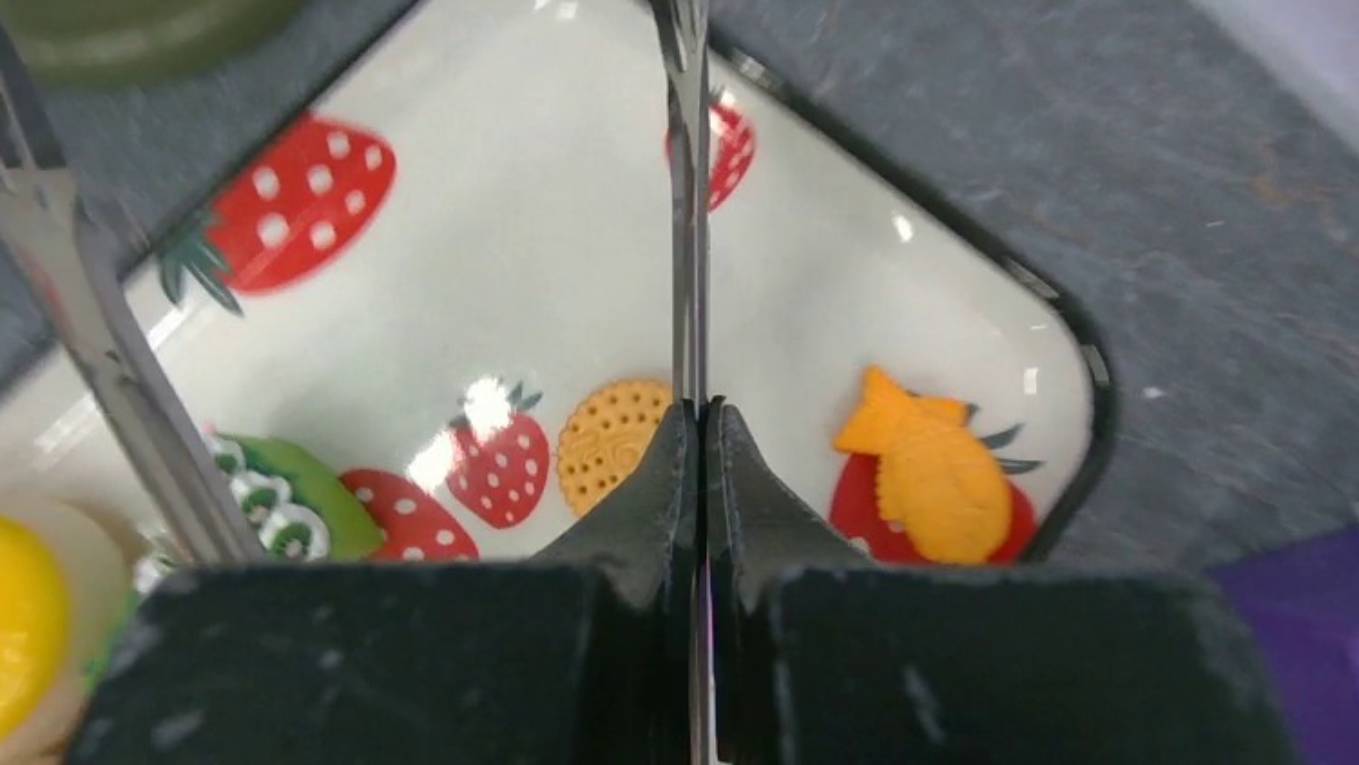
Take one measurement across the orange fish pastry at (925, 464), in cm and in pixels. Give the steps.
Actual size ≈ 3.3 cm
Opposite edges: (877, 497), (972, 434)
Size in the image = sqrt((972 - 877)^2 + (497 - 434)^2) = 114 px
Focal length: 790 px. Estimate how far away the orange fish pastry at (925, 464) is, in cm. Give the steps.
Depth = focal length * actual size / size in the image = 790 * 3.3 / 114 = 22.9 cm
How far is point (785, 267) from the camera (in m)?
0.256
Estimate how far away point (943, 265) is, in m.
0.256
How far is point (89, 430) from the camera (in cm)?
23.5
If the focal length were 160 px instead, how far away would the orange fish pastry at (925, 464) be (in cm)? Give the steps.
Depth = focal length * actual size / size in the image = 160 * 3.3 / 114 = 4.6 cm
